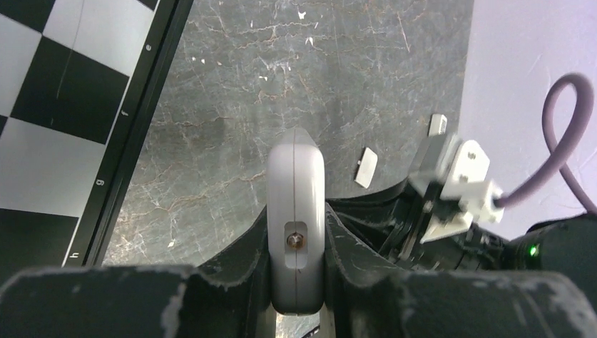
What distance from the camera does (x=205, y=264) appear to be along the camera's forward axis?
7.9 centimetres

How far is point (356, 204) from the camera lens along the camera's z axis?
1.001 feet

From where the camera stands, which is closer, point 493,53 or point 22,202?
point 22,202

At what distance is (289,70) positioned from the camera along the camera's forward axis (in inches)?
11.19

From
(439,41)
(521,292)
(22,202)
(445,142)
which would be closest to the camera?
(521,292)

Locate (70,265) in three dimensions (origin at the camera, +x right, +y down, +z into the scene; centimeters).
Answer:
(-10.6, 4.5, 14.3)

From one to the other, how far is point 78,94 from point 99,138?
0.021 metres

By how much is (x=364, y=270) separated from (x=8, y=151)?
142mm

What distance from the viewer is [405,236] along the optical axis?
0.790ft

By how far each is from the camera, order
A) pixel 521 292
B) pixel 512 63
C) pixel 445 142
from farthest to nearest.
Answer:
pixel 512 63 > pixel 445 142 > pixel 521 292

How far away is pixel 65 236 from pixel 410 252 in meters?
0.216

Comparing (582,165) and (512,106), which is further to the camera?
(512,106)

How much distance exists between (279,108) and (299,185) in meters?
0.206

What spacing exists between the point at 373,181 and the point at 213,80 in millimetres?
288

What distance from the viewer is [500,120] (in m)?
0.717

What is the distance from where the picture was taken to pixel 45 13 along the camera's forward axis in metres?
0.124

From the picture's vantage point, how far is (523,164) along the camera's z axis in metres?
0.695

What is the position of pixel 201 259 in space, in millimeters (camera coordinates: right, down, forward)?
(-76, 71, 241)

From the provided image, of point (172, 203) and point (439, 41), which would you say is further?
point (439, 41)

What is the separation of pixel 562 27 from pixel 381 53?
1.708 feet

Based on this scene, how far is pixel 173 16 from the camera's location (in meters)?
0.162

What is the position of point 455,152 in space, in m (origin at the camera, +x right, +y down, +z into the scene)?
(0.101, -0.011, 0.197)

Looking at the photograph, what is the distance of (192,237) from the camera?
9.15 inches
